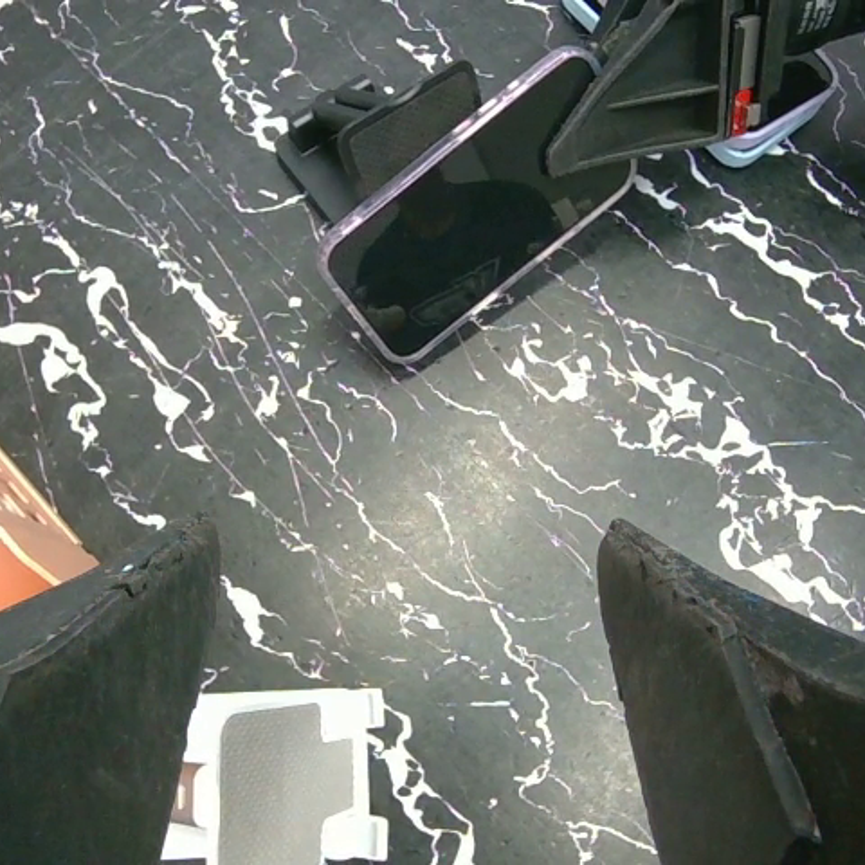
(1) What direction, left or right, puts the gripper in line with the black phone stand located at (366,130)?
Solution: left
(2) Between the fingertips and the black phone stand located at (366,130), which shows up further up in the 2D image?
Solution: the black phone stand located at (366,130)
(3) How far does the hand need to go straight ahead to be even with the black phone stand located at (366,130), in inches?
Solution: 9.1
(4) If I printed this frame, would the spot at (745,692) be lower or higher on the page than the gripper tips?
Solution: lower
